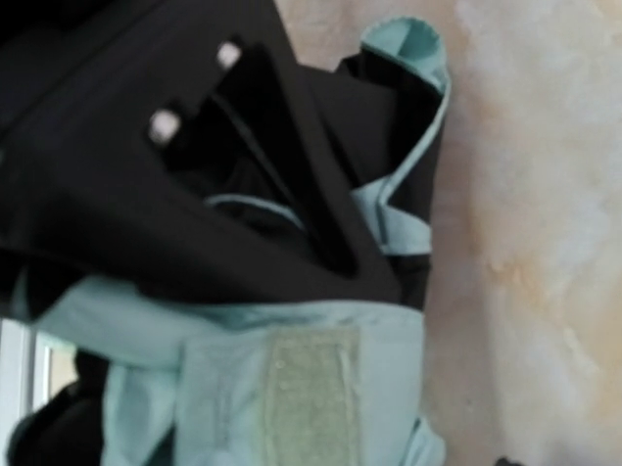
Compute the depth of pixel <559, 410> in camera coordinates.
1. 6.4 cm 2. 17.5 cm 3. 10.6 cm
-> 3.
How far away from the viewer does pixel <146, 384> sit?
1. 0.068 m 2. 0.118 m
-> 1.
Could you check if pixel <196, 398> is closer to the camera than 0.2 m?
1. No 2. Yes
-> 2.
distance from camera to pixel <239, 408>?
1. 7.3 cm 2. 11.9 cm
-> 1.
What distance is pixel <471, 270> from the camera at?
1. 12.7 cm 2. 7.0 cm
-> 1.
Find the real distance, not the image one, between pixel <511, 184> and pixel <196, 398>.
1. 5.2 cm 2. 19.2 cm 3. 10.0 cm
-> 3.
